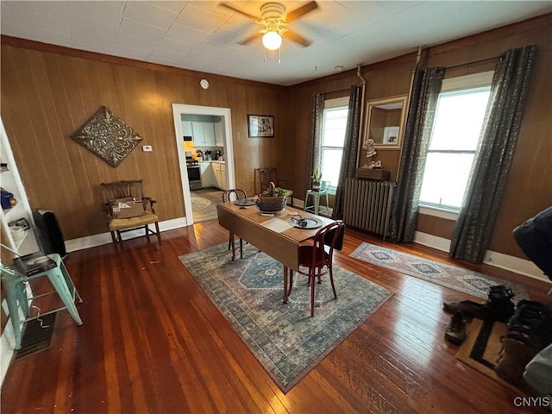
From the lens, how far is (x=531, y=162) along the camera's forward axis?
2.24 m

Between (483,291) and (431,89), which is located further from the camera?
(431,89)

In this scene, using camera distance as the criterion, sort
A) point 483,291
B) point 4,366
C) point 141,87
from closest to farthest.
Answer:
point 4,366, point 483,291, point 141,87

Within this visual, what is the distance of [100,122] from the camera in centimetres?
298

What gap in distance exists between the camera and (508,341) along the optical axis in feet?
4.59

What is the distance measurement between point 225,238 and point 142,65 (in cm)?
273

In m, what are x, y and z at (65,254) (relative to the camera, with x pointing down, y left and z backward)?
(0.59, 2.65, -2.81)

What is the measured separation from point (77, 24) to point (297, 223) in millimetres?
2786

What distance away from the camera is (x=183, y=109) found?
3592mm

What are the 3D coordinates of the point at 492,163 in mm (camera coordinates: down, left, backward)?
(-469, -2326, -2410)

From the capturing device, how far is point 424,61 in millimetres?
2771

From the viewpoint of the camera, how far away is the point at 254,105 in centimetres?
440

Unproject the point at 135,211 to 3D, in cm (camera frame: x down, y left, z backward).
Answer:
(7, 195, -312)

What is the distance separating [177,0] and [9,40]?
2.10 m

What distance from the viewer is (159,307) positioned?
6.64 ft

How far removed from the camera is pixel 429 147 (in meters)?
2.94

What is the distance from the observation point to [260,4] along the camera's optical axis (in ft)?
5.99

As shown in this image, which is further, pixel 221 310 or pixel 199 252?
pixel 199 252

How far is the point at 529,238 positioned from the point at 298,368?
6.03ft

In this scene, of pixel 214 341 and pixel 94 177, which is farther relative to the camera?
pixel 94 177

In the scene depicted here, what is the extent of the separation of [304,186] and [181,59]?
3020mm

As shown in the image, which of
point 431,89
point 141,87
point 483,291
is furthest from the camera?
point 141,87

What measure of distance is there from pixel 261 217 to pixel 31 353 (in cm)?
196
